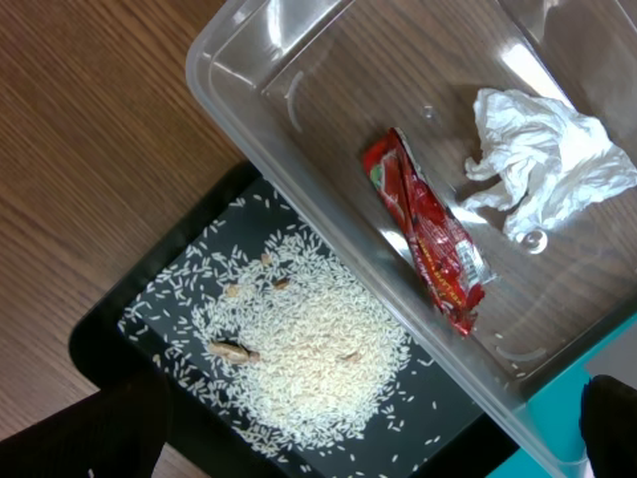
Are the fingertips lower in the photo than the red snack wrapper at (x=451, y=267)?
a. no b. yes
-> b.
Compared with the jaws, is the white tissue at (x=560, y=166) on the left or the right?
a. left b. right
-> b.
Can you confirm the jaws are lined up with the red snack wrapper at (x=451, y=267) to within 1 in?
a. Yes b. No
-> b.
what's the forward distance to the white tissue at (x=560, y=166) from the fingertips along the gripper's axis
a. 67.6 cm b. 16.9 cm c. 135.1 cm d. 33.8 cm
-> b.
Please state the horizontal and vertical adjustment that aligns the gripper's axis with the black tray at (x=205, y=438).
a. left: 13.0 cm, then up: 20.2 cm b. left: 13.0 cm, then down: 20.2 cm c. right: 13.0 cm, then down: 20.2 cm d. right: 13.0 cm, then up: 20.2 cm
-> b.
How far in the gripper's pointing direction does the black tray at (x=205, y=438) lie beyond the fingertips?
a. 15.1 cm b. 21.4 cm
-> a.
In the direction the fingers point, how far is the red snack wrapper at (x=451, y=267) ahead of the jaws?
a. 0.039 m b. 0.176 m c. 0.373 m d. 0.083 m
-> b.
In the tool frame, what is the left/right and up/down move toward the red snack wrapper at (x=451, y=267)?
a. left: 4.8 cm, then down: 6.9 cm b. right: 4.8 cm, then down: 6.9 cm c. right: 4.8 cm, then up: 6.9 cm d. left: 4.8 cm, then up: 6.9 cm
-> b.
